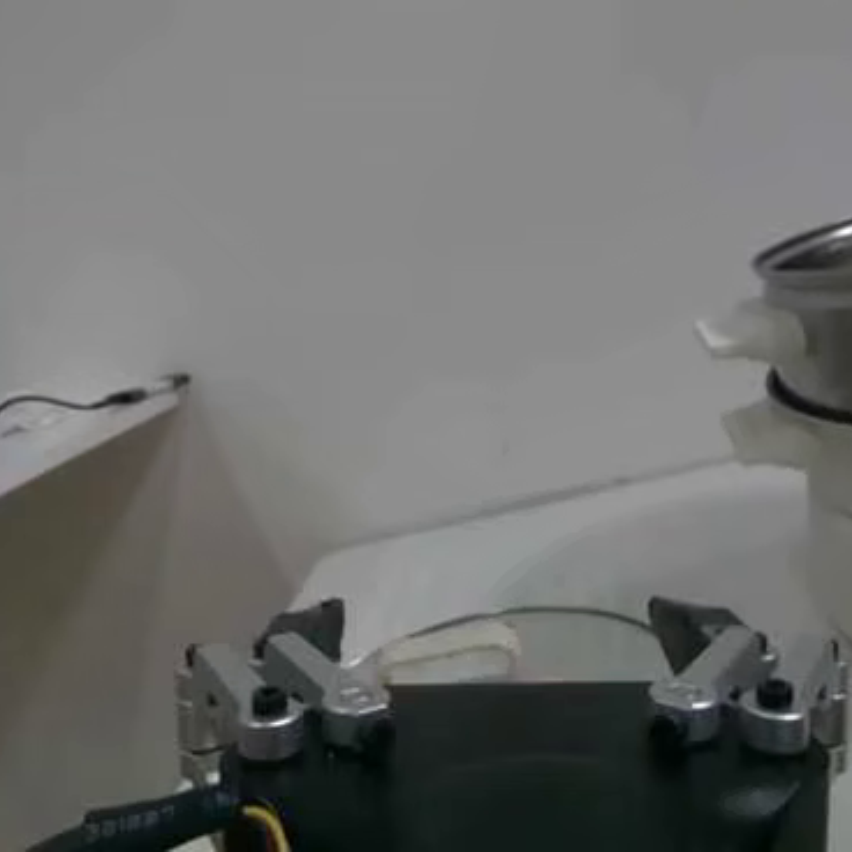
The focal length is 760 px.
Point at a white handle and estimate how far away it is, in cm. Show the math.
Pixel: (758, 332)
Edges: (695, 331), (802, 331)
Size in pixels = 802 - 695 = 107 px
Actual size ≈ 5.5 cm
Distance = focal length * actual size / size in pixels = 760 * 5.5 / 107 = 39.1 cm
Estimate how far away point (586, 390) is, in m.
0.75
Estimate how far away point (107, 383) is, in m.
0.80
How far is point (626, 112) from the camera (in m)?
0.68
